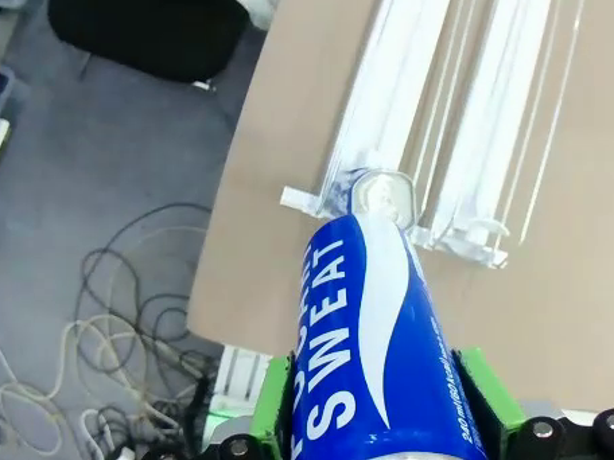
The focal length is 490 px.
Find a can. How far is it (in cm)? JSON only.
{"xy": [388, 453], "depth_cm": 9.3}
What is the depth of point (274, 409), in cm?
11.7
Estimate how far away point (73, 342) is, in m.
1.278
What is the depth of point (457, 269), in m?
0.516
